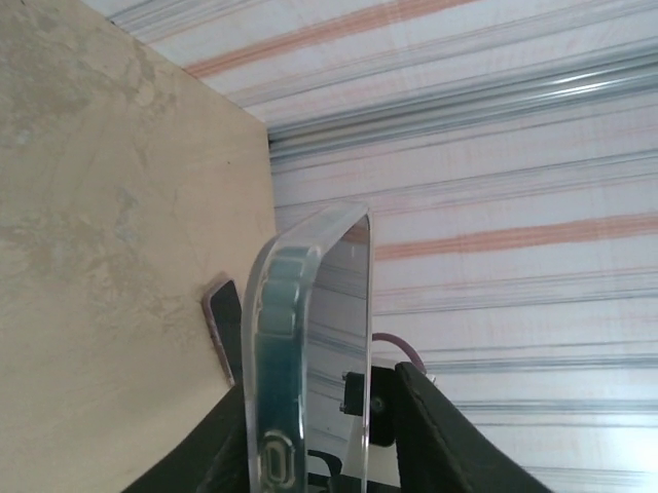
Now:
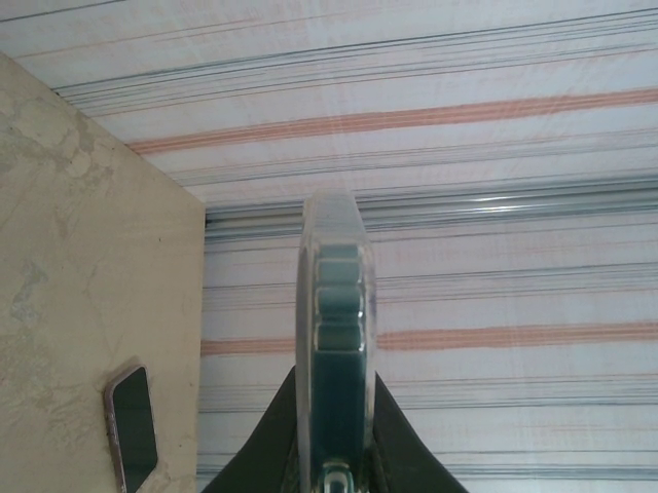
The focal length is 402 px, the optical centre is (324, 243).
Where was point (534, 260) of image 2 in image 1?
[627, 143]
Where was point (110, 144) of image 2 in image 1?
[169, 70]
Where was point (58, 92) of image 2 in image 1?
[113, 21]
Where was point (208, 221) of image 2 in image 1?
[271, 141]
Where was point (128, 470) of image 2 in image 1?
[233, 367]
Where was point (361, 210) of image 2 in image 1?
[425, 110]
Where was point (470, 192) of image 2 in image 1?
[549, 74]
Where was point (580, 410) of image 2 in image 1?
out of view
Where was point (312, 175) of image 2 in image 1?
[370, 77]
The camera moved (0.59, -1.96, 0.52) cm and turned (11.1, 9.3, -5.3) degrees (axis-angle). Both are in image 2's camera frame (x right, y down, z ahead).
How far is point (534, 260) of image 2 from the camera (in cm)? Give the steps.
Match in image 1: (627, 143)
Lens distortion: small
Corrected for the turn = (627, 143) rotated by (-11.1, -9.3, 5.3) degrees = (534, 251)
Shift in y = 251 - 260 = -9 px, too small to triangulate
Depth by eye ≈ 74.9 cm
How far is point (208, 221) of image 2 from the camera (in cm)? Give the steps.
Match in image 1: (271, 141)
Lens distortion: small
Corrected for the turn = (271, 141) rotated by (-11.1, -9.3, 5.3) degrees = (211, 212)
Shift in y = 212 - 221 = -9 px, too small to triangulate
Depth by eye ≈ 81.8 cm
